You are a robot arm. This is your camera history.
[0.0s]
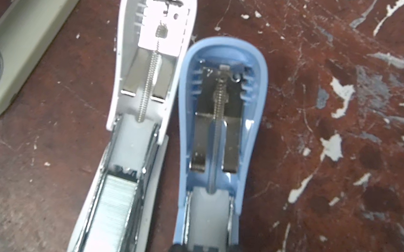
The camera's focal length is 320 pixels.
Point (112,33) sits 5.8 inches from the camera.
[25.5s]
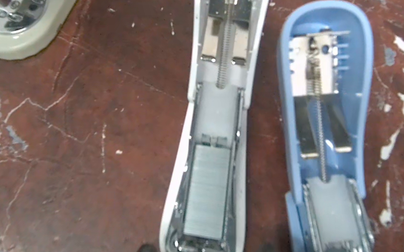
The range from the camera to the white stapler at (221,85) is 4.6 inches.
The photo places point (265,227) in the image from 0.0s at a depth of 5.3 inches.
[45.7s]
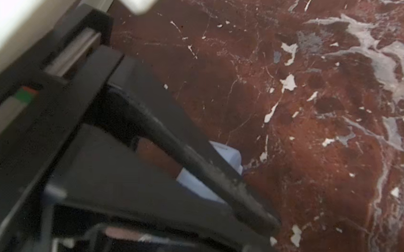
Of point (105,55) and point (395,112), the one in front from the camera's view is point (105,55).
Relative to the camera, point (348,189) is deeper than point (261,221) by 1.8 inches.
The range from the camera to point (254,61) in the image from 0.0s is 3.7 inches.
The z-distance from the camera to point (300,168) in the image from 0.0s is 5.4 inches.
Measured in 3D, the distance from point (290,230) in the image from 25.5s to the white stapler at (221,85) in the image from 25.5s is 2.0 inches.
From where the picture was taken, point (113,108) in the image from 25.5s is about 5.2 inches away.
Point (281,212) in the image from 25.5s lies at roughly 4.8 inches from the camera.
